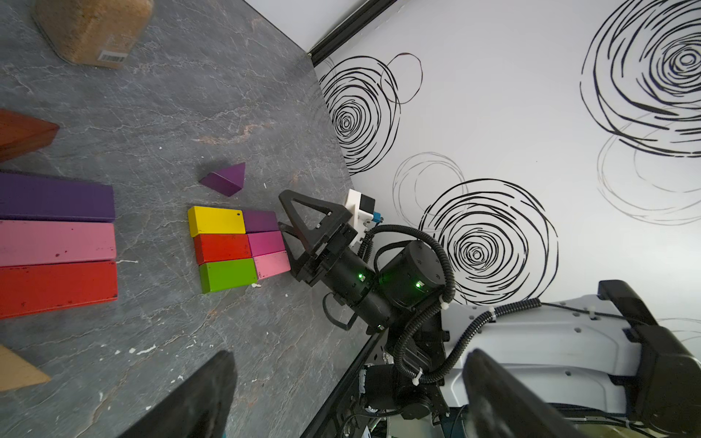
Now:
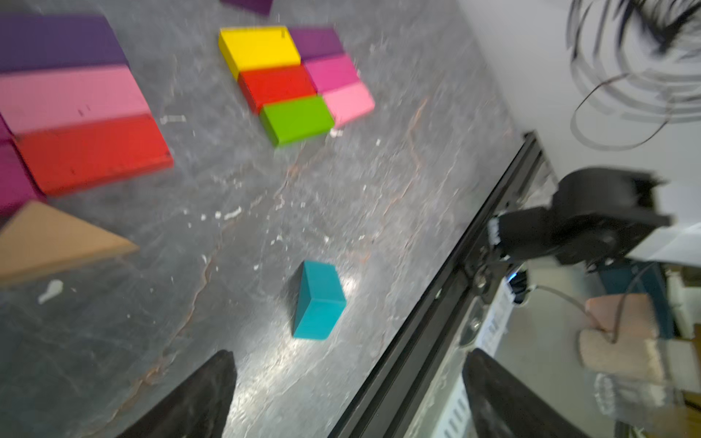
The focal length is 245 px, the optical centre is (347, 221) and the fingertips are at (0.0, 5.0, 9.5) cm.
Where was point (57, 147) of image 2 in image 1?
[22, 281]
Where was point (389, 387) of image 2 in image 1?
out of view
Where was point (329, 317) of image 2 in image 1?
out of view
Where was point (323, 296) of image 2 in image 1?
out of view
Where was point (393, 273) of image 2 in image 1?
[273, 419]
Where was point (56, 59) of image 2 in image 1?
[59, 212]
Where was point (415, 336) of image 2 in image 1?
out of view
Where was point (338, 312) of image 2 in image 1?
out of view
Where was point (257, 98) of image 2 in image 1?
[205, 256]
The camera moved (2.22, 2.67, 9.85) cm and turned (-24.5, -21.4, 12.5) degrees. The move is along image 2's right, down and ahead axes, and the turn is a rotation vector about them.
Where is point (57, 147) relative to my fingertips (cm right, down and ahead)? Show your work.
Match in image 1: (22, 281)
Lens distortion: small
With the camera's turn undone = (22, 281) rotated by (24.5, 21.4, -12.5) degrees = (207, 212)
Shift in x = 207 - 57 = 150 px
Pixels from centre = 207 - 347 = -140 px
Depth = (focal length * move right - pixels from centre * move ahead) / shift = (245 * 2.22 - (-140) * 9.85) / 150 = (543.9 - (-1379)) / 150 = 1922.9 / 150 = 12.8 cm
Right of the camera ≈ -15.2 cm
Down from the camera ≈ -3.7 cm
Offset = (right, down, depth) - fingertips = (-15.2, -3.7, 12.8) - (0.0, 5.0, 9.5) = (-15.2, -8.7, 3.3) cm
If I closed now, would that point be between the fingertips? no
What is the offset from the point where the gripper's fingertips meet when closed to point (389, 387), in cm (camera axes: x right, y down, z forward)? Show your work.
Match in image 1: out of view, so can't triangulate
Estimated depth ≈ 22.6 cm
Right of the camera ≈ 3.8 cm
Down from the camera ≈ 14.3 cm
Offset = (right, down, depth) - fingertips = (3.8, 14.3, 22.6) - (0.0, 5.0, 9.5) = (3.8, 9.3, 13.1) cm
If I closed now, would that point be between the fingertips? no
